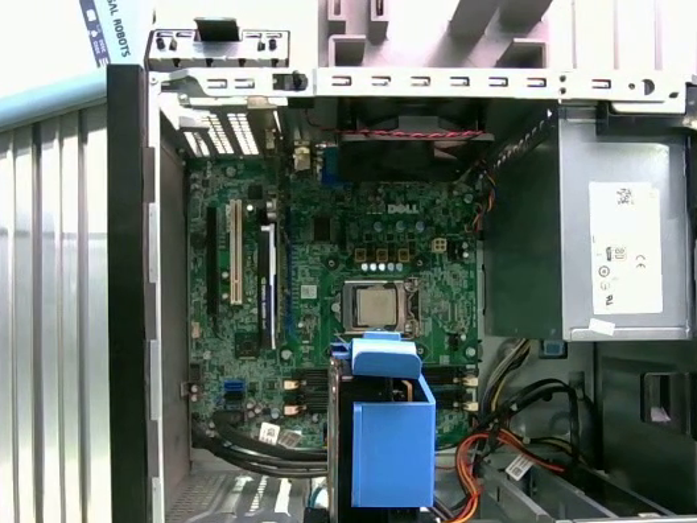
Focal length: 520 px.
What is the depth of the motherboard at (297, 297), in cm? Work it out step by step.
Real size ≈ 24.4 cm
Edge pixels: (189, 300), (477, 294)
Size in pixels = √((477 - 189)² + (300 - 294)²) = 288 px
Depth = focal length · real size / size in pixels = 520 · 24.4 / 288 = 44.1 cm
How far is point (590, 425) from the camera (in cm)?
45.3
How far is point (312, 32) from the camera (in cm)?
45.6
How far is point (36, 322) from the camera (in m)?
0.450
